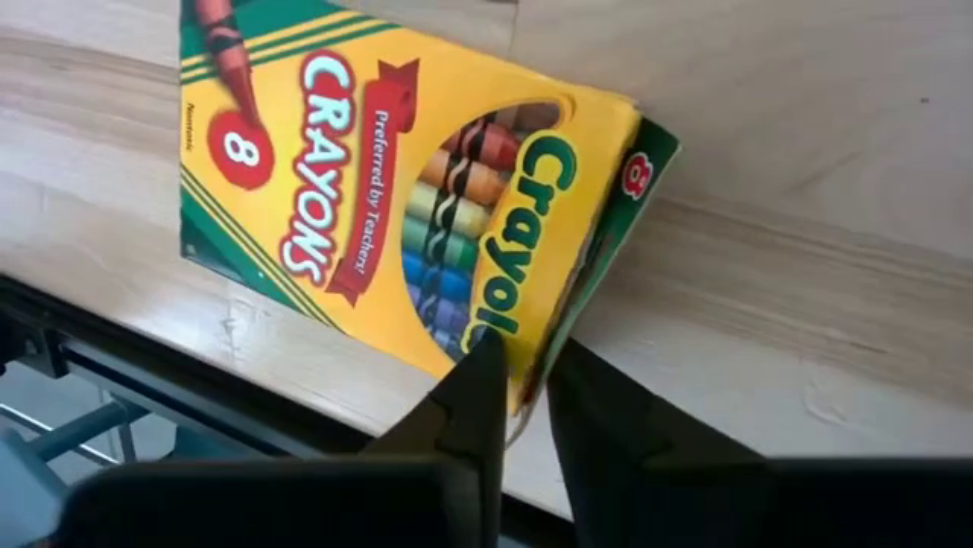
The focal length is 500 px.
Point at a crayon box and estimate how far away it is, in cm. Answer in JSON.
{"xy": [420, 181], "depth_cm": 9.1}
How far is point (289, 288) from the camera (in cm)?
11.1
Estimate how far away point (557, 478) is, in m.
0.12
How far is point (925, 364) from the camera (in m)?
0.08
